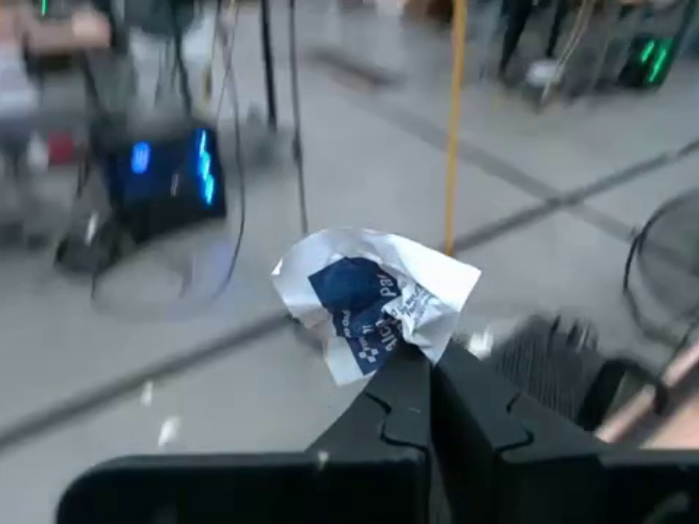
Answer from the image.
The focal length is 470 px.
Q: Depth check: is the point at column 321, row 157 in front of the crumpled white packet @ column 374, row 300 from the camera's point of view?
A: No
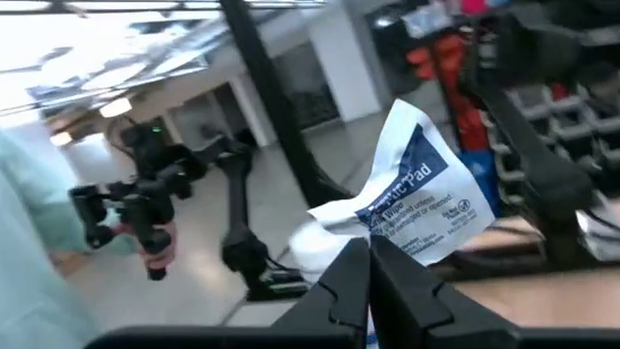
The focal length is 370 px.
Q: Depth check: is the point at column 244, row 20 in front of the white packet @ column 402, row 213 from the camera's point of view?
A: No
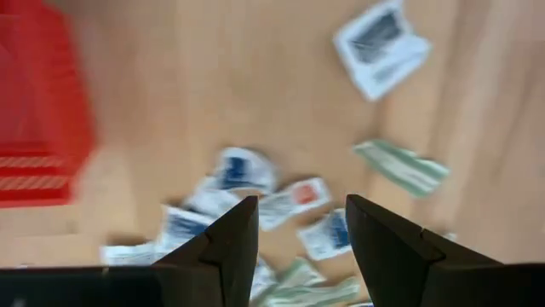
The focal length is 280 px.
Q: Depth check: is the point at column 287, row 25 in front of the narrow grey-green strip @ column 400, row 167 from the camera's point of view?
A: Yes
